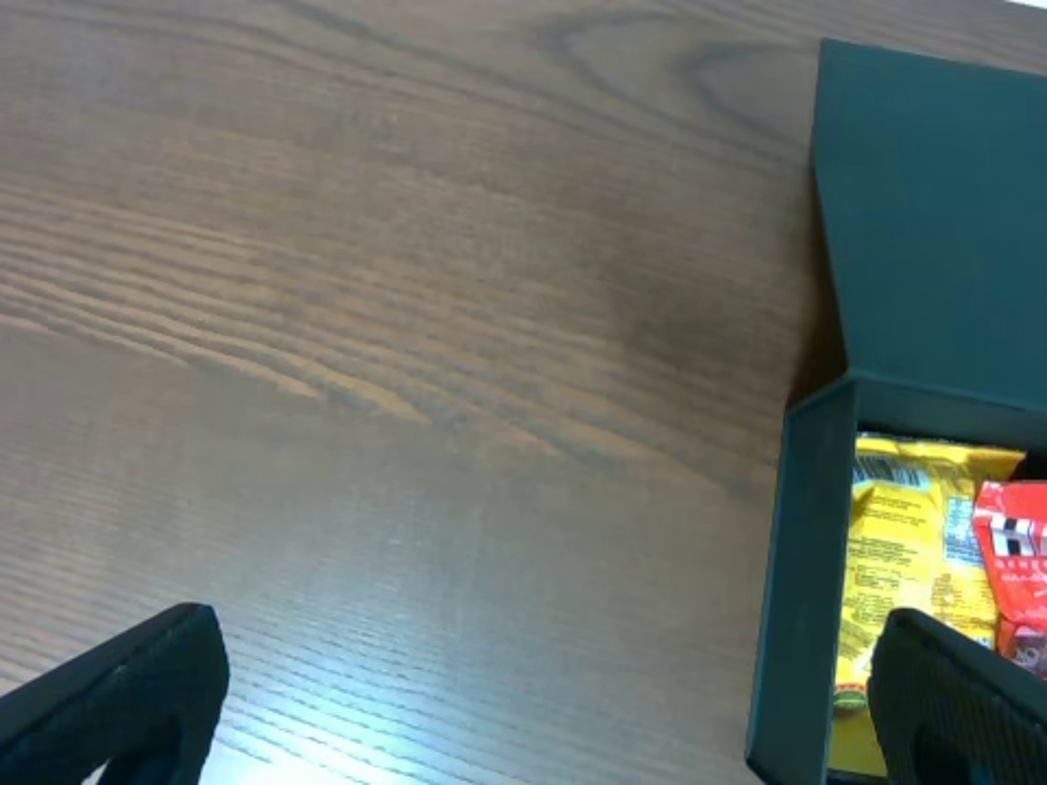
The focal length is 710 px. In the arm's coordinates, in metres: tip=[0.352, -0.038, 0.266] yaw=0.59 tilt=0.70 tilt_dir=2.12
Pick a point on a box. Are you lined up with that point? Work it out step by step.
Box: at (1039, 341)
Spot straight below the gripper: (519, 590)
Error right in the picture: about 0.240 m
Error up in the picture: about 0.116 m
Picture right, in the arm's axes = (cos(yaw), sin(yaw)) = (cos(0.59), sin(0.59)) = (0.831, 0.556)
Picture up, in the arm's axes = (-sin(yaw), cos(yaw)) = (-0.556, 0.831)
Move = error right * picture right + error up * picture up = 0.240 * (0.831, 0.556) + 0.116 * (-0.556, 0.831) = (0.135, 0.230) m
Target = tip + move = (0.352, -0.038) + (0.135, 0.230) = (0.487, 0.192) m
Length of the move = sqrt(0.135^2 + 0.230^2) = 0.267 m
Lined up (within 0.02 m)? 0.267 >= 0.02, so no
